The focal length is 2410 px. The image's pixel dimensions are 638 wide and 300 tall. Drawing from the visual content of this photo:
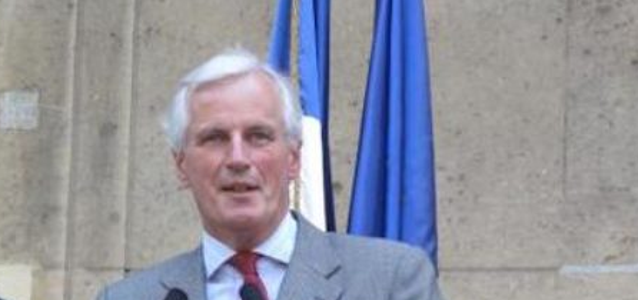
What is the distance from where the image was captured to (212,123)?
403 centimetres

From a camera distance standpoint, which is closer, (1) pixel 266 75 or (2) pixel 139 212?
(1) pixel 266 75

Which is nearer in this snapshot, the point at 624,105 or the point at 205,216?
the point at 205,216

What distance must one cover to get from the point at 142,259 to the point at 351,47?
29.5 inches

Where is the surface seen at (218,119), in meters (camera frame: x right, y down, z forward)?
(-0.17, -0.05, 4.03)

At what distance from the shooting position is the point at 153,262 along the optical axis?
19.9 ft

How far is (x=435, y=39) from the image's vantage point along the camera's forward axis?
601 centimetres

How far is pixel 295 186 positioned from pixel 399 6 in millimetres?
556

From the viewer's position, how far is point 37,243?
240 inches

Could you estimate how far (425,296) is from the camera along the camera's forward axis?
4015mm

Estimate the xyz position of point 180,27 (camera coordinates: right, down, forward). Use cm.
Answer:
(-35, -31, 617)

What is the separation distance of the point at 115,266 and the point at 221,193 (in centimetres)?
210

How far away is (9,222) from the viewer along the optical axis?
20.1 feet

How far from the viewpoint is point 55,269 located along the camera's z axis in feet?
19.9

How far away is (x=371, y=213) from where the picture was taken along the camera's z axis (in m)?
5.30

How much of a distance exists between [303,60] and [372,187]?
1.09 ft

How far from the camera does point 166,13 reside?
243 inches

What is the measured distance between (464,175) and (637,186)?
0.42 metres

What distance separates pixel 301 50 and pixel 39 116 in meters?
0.98

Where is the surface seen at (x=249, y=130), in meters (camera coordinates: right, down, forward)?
(-0.12, -0.03, 4.02)

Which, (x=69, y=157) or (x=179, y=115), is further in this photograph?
(x=69, y=157)
